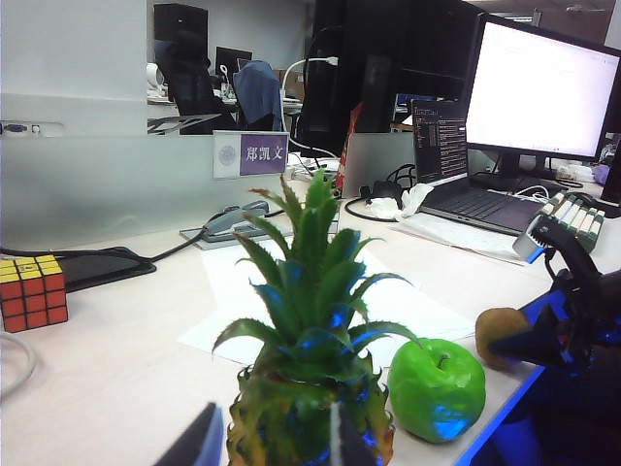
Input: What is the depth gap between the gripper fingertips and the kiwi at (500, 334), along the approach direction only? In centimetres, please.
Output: 28.1 centimetres.
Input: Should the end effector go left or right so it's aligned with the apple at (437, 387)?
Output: Right.
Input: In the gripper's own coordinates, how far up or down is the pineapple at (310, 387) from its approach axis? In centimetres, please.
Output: Down 9.9 centimetres.
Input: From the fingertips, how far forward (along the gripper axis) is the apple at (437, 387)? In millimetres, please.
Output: 173 millimetres.
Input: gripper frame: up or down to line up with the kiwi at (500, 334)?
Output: Down.
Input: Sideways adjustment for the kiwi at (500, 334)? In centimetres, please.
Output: Right 19.0 centimetres.
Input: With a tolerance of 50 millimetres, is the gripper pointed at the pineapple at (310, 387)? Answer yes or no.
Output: No.
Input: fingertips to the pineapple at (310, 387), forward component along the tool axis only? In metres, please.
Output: 0.095 metres.
